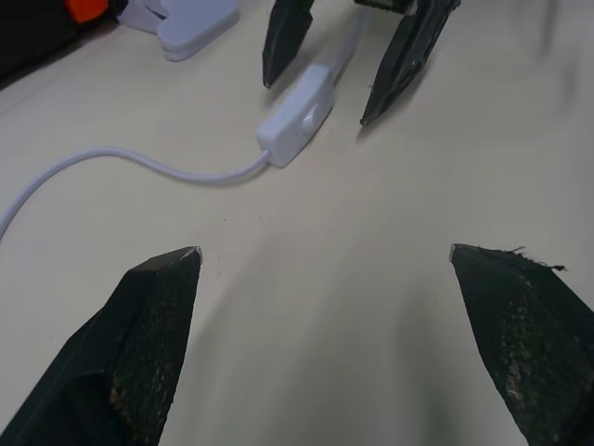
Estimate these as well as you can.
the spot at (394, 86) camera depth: 19 centimetres
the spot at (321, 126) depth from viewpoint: 21 centimetres
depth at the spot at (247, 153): 21 centimetres
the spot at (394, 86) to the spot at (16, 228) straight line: 22 centimetres
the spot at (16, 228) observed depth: 20 centimetres
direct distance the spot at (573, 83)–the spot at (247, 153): 19 centimetres
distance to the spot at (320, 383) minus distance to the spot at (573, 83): -7 centimetres
